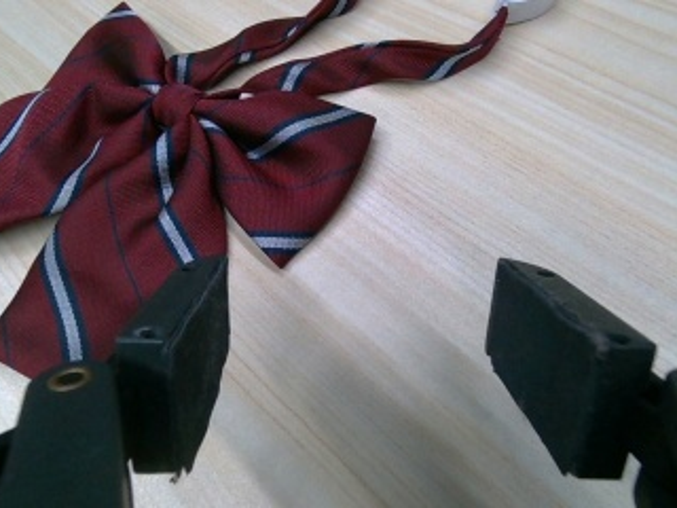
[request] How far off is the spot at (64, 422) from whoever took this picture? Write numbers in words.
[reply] Five centimetres
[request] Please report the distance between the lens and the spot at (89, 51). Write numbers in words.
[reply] Seventeen centimetres
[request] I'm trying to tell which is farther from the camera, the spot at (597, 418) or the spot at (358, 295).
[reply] The spot at (358, 295)
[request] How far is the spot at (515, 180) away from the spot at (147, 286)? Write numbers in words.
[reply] Twelve centimetres
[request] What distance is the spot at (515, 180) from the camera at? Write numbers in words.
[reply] Fifteen centimetres
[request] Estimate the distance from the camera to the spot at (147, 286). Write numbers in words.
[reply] Thirteen centimetres
